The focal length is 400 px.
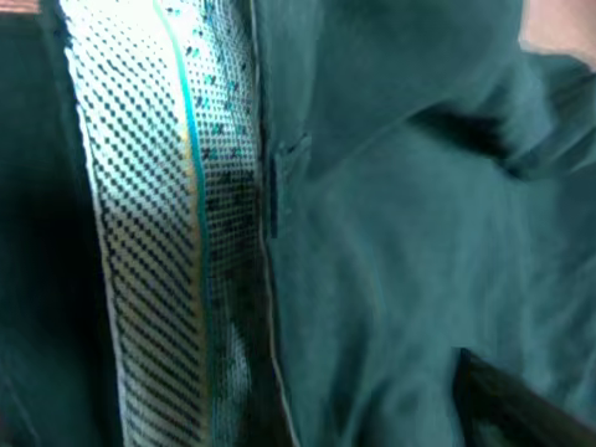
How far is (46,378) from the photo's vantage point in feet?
0.234

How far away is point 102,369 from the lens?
0.083m

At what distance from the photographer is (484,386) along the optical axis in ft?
0.262

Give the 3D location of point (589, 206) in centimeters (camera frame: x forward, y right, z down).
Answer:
(25.9, 18.7, -1.1)

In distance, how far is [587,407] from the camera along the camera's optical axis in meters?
0.252

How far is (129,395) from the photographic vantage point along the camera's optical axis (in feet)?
0.275

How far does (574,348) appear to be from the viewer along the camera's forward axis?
249 millimetres

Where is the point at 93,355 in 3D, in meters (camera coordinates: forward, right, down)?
(0.080, -0.041, 0.027)

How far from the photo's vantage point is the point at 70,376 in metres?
0.075

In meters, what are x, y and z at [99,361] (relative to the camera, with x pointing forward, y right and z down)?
(0.080, -0.040, 0.028)

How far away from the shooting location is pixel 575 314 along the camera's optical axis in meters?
0.251

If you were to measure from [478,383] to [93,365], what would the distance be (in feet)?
0.256

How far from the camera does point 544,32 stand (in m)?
0.348
